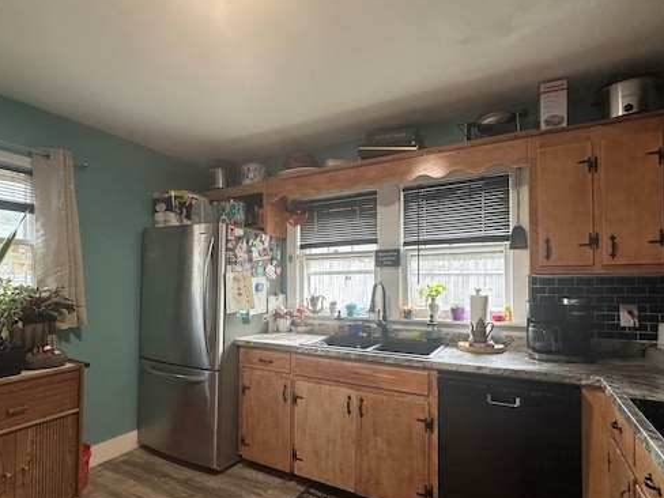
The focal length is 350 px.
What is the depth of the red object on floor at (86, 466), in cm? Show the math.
Opposite edges: (86, 443), (84, 489)
Physical size ≈ 29.7 cm
Apparent size = √((86 − 84)² + (489 − 443)²) = 46 px
Depth = focal length × physical size ÷ apparent size = 350 × 29.7 ÷ 46 = 226.0 cm
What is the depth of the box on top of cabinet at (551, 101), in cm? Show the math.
Opposite edges: (553, 80), (553, 128)
Physical size ≈ 26.5 cm
Apparent size = 128 − 80 = 48 px
Depth = focal length × physical size ÷ apparent size = 350 × 26.5 ÷ 48 = 193.2 cm
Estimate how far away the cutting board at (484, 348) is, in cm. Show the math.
Opposite edges: (457, 347), (505, 347)
Physical size ≈ 29.3 cm
Apparent size = 505 − 457 = 48 px
Depth = focal length × physical size ÷ apparent size = 350 × 29.3 ÷ 48 = 213.6 cm
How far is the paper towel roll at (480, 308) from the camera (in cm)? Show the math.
Opposite edges: (475, 293), (475, 323)
Physical size ≈ 19.3 cm
Apparent size = 323 − 293 = 30 px
Depth = focal length × physical size ÷ apparent size = 350 × 19.3 ÷ 30 = 225.2 cm
